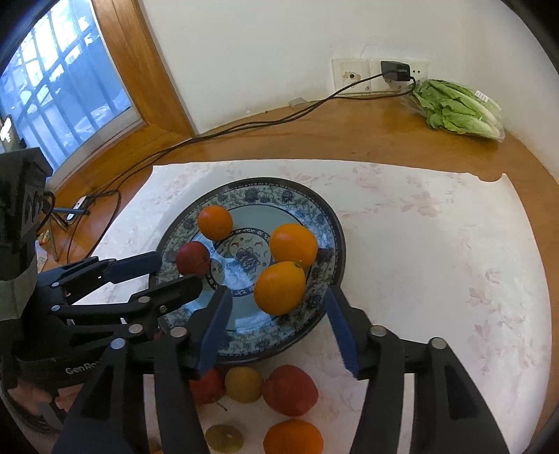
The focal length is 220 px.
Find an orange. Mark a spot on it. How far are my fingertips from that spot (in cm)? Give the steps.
Where the fingertips would meet: pixel (280, 293), depth ≈ 12.9 cm
Orange: pixel (292, 241), depth ≈ 14.7 cm
Forward = object depth − fingertip depth = 14.7 − 12.9 = 1.8 cm
Right of the fingertips ≈ 0.8 cm
Down from the fingertips ≈ -3.2 cm
Total distance = √(forward² + right² + down²) = √(1.8² + 0.8² + (-3.2)²) = 3.8 cm
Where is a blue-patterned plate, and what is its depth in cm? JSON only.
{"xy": [259, 205], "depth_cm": 21.5}
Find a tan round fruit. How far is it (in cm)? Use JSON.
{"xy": [243, 382], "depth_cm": 10.7}
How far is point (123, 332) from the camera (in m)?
0.069
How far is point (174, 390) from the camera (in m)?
0.044
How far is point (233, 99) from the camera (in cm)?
39.1
